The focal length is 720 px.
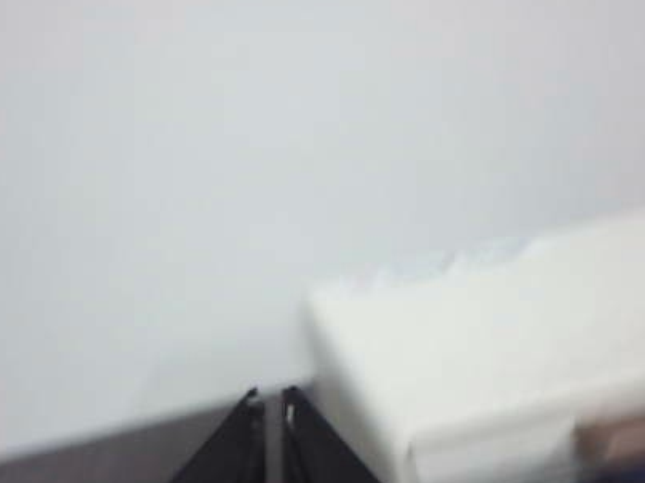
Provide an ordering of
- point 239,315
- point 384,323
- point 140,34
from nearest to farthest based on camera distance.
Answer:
1. point 384,323
2. point 140,34
3. point 239,315

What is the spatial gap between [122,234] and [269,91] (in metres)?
0.198

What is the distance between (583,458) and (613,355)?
5.1 centimetres

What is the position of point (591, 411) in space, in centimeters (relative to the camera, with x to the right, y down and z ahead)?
(12.1, 7.7, 33.9)

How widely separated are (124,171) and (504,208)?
1.275 feet

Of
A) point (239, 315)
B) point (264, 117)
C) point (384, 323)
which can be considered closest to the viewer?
point (384, 323)

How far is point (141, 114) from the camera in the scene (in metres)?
0.668

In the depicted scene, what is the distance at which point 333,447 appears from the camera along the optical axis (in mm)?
97

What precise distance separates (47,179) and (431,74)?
0.380 meters

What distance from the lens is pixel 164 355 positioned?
0.744 m

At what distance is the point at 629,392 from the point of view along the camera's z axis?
1.118 ft

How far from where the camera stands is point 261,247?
0.729 m

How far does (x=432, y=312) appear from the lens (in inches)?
17.22

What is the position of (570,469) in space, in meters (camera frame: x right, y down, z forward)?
(0.114, 0.106, 0.347)

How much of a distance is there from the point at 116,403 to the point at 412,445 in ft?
1.653

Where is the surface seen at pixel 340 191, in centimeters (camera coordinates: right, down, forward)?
(1.7, -5.0, 72.7)

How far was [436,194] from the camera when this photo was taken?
748 millimetres

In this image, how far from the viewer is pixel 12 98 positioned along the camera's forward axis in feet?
2.105

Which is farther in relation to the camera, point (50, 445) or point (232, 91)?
point (50, 445)

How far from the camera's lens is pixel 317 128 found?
0.705 meters

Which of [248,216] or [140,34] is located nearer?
[140,34]

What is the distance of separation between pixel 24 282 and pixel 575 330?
518mm

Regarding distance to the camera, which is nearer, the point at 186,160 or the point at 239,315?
the point at 186,160
